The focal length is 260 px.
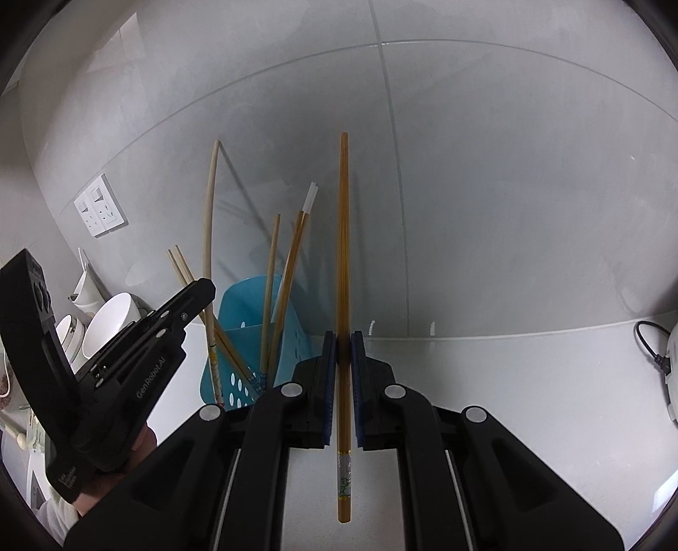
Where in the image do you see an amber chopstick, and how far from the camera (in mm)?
(344,254), 135 mm

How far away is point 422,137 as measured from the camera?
16.5 centimetres

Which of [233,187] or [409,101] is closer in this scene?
[409,101]

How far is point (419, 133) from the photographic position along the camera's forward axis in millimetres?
163

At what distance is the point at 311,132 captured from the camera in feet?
0.578

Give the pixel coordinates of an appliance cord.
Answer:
(661, 361)

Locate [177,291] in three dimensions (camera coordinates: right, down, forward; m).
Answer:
(-0.282, 0.024, 0.369)

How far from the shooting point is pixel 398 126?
0.163 meters

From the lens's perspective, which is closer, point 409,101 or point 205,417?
point 205,417

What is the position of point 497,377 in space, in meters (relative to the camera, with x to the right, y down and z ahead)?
(0.189, 0.125, 0.268)

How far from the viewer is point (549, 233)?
0.190 meters

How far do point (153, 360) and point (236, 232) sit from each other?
0.190 metres

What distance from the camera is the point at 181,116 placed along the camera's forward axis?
0.170 metres

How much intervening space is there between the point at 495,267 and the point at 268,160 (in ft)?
0.777

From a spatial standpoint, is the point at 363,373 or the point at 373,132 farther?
the point at 373,132

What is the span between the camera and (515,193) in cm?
17.5

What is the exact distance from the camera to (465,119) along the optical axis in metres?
0.147

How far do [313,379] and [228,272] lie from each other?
10.31 inches

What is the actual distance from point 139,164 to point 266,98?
0.183m
